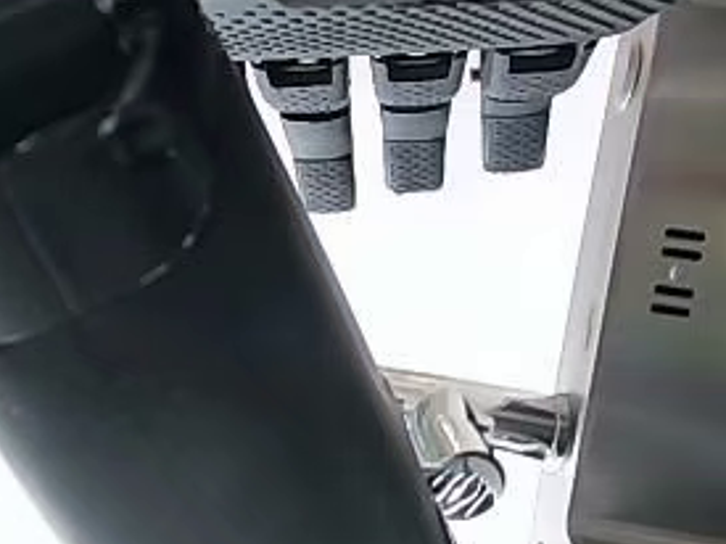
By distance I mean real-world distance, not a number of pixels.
distance from the spot at [365, 14] to the spot at [191, 64] = 24 mm
Euclidean the spot at [621, 236]–the spot at [212, 175] = 403 mm
viewer distance to the spot at [365, 14] = 78 mm
camera depth of the spot at [632, 72] = 451 mm
camera range to the spot at [376, 35] = 86 mm
farther from camera (the spot at [621, 236] vs the spot at [146, 513]) = the spot at [621, 236]
distance between the spot at [146, 513] and the spot at [632, 72] = 438 mm
the spot at [212, 175] camera range = 61 mm
